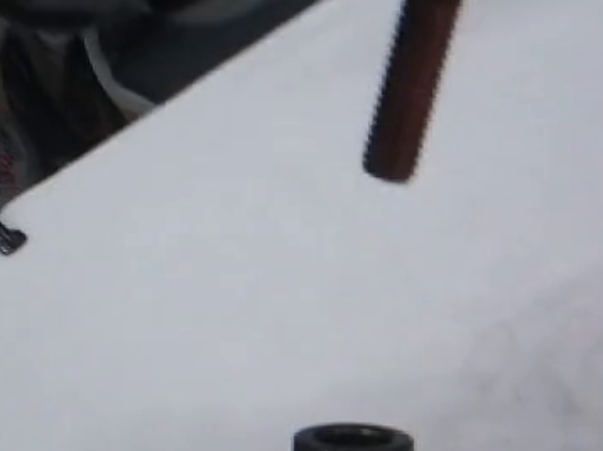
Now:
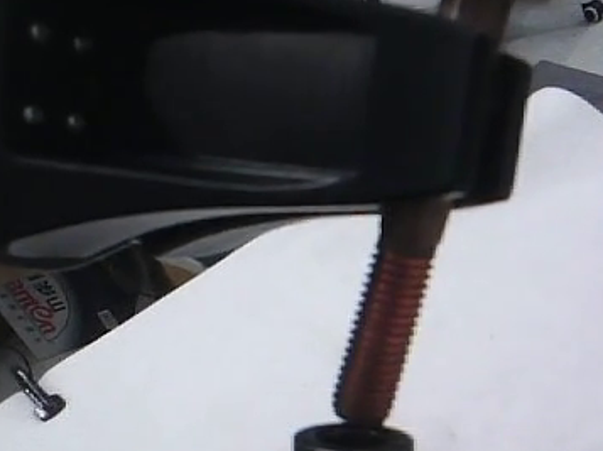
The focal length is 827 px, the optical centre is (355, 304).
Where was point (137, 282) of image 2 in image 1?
[92, 126]
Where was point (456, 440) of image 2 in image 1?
[421, 272]
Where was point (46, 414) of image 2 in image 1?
[8, 249]
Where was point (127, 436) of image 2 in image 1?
[92, 271]
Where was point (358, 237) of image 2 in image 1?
[326, 72]
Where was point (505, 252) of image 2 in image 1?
[477, 87]
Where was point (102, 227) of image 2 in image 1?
moved
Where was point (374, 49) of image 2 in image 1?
moved
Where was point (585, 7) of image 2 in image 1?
out of view
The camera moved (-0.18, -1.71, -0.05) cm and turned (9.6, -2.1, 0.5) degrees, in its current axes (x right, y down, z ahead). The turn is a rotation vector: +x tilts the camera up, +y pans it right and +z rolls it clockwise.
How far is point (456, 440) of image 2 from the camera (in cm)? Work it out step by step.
In image 1: (421, 272)
Lens distortion: small
With the camera's turn undone = (421, 272) rotated by (-9.6, 2.1, -0.5) degrees = (453, 411)
Shift in y = 411 - 440 = -29 px
Pixels from centre = 411 - 304 = 107 px
Depth = (focal length × move down - pixels from centre × move ahead) / shift = (827 × (-1.71) - 107 × (-0.05)) / (-29) = (-1414.17 - (-5.35)) / (-29) = -1408.82 / (-29) = 48.6 cm
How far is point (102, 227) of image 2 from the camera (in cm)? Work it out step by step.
In image 1: it moved, so can't triangulate
Estimated depth ≈ 12.1 cm
